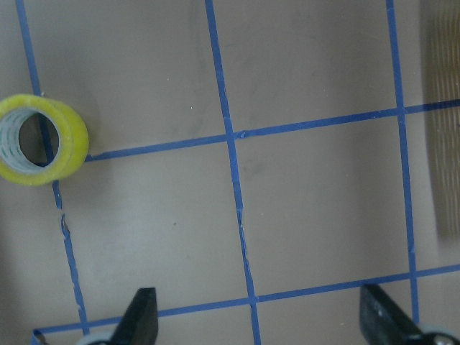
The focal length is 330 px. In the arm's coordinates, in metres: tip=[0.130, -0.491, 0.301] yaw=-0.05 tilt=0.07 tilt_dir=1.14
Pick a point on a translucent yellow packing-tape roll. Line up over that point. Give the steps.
Translucent yellow packing-tape roll: at (18, 108)
Going straight down, the gripper lands at: (235, 203)
Gap right in the picture ≈ -0.258 m
Gap up in the picture ≈ 0.129 m
Picture right, in the arm's axes = (cos(yaw), sin(yaw)) = (cos(-0.05), sin(-0.05)) = (0.999, -0.050)
Picture up, in the arm's axes = (-sin(yaw), cos(yaw)) = (0.050, 0.999)
Move = gap right · picture right + gap up · picture up = -0.258 · (0.999, -0.050) + 0.129 · (0.050, 0.999) = (-0.251, 0.142) m
Goal = tip + move = (0.130, -0.491) + (-0.251, 0.142) = (-0.121, -0.349) m
Length of the move = √((-0.251)² + 0.142²) = 0.288 m
Lined up to begin with (within 0.02 m)? 0.288 ≥ 0.02, so no
